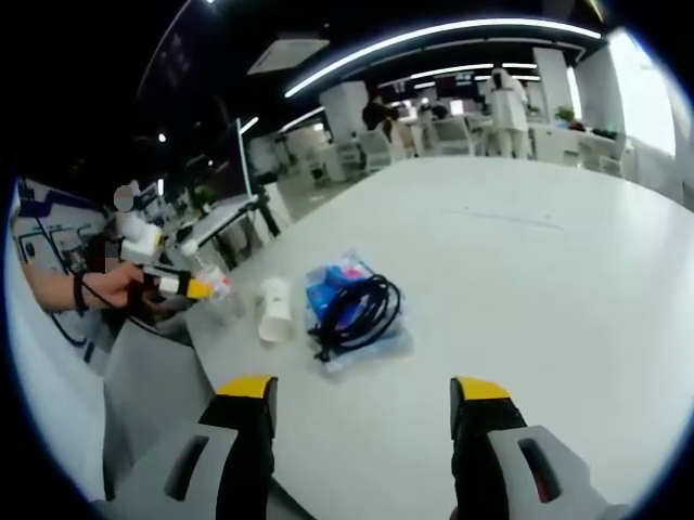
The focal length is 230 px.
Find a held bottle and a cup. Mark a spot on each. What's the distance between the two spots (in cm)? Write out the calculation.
Held bottle: pixel (217, 290), depth ≈ 34.3 cm
Cup: pixel (271, 312), depth ≈ 29.5 cm
Difference in the image plane ≈ 12.6 cm
Depth difference = 34.3 − 29.5 = 4.8 cm
Total distance = √(difference in the image plane² + depth difference²) = √(12.6² + 4.8²) = 13.5 cm
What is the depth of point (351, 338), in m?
0.251
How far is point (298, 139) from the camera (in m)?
4.257
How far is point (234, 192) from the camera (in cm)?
60.9
